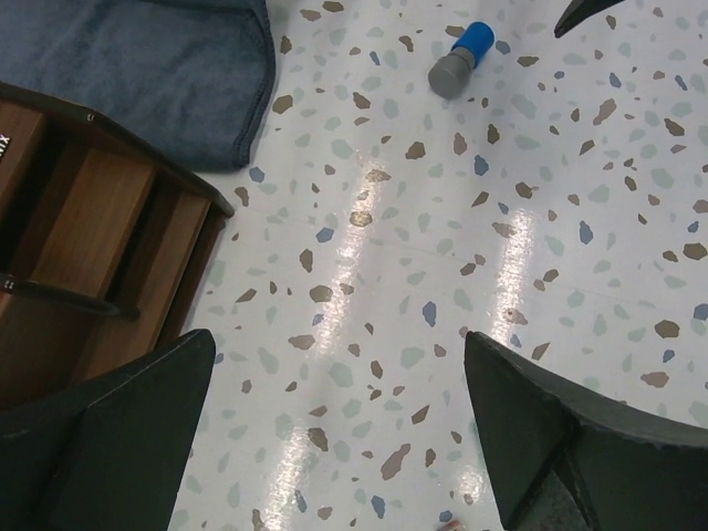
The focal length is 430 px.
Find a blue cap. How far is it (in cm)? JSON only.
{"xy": [478, 39], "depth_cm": 36.8}
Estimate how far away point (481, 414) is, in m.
0.13
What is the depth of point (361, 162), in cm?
37.5
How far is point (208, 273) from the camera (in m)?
0.36
